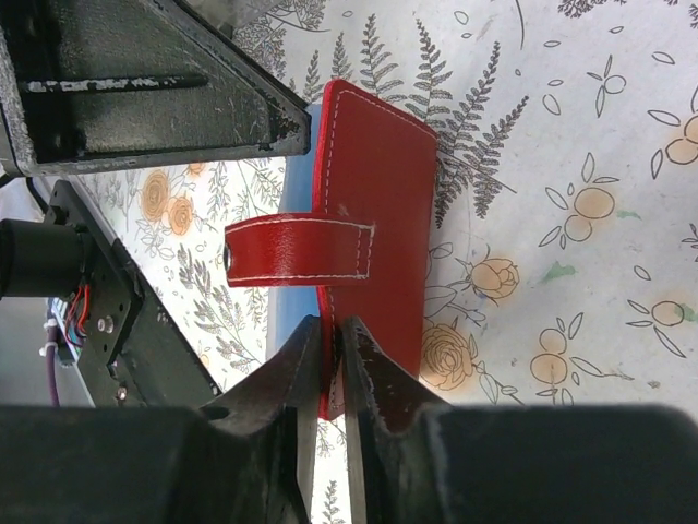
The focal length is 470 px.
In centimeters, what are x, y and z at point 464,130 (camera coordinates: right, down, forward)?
(4.8, -5.5, 20.0)

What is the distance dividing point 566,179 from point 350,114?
0.278 ft

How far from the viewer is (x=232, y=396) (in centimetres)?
8.3

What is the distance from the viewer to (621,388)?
0.520 ft

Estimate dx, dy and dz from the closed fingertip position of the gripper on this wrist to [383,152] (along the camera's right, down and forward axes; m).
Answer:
(0.017, -0.057, 0.013)

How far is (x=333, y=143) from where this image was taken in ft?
0.470

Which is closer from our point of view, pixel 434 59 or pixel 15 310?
pixel 434 59

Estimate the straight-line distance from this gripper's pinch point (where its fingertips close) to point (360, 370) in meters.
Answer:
0.054

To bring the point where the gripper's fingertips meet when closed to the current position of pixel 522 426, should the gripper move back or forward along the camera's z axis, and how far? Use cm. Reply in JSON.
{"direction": "back", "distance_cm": 11.6}

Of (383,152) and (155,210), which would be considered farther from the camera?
(155,210)

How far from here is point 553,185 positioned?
177mm

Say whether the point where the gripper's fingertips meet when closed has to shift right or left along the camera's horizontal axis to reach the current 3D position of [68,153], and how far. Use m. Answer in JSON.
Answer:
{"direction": "left", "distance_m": 0.079}

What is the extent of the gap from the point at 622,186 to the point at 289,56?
0.624ft

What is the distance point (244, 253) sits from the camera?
13.3 centimetres

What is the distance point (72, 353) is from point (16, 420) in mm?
460

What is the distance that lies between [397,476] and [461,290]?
0.153 meters

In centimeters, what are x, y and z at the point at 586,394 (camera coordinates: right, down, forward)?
(8.2, 4.6, 16.5)

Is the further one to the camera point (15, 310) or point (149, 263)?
point (15, 310)

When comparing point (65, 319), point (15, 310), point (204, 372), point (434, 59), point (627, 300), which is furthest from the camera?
point (15, 310)

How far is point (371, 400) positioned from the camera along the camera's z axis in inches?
3.17

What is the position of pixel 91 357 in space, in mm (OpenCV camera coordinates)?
(-219, 81, 389)

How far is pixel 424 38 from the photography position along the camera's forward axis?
0.707ft

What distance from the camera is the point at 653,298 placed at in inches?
6.11

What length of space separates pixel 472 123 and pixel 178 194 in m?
0.218

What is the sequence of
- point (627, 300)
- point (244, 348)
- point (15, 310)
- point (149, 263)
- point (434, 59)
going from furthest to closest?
point (15, 310) → point (149, 263) → point (244, 348) → point (434, 59) → point (627, 300)

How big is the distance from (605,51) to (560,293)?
3.42 inches

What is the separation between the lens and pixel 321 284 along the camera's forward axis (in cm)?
13.6
